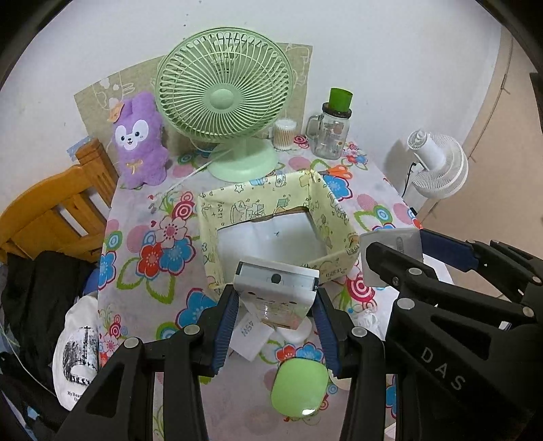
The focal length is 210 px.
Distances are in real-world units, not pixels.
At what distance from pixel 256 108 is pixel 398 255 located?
11.15 inches

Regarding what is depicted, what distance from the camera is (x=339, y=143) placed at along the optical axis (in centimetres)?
45.6

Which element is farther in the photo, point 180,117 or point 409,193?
point 409,193

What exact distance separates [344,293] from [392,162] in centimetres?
79.2

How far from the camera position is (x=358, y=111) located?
0.550 meters

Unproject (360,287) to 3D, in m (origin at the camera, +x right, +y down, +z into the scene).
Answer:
(0.147, 0.086, 0.322)

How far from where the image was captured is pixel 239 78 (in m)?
0.221

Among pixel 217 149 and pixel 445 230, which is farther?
pixel 445 230

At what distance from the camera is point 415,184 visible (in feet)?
2.191

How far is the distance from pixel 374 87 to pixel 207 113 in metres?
0.549

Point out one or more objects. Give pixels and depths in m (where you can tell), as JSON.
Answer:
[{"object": "white paper slip", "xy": [253, 339], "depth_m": 0.251}, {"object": "grey flat box", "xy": [375, 272]}, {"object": "yellow box", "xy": [217, 211], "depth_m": 0.322}, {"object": "white flat case", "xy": [276, 283], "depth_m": 0.107}]

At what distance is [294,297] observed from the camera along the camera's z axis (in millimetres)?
106

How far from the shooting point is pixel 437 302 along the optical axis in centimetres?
6.0

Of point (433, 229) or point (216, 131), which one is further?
point (433, 229)

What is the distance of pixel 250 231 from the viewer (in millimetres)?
363

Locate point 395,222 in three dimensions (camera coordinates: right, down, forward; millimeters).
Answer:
(268, -31, 403)

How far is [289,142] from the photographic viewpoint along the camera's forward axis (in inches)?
19.89

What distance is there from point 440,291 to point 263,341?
236 mm
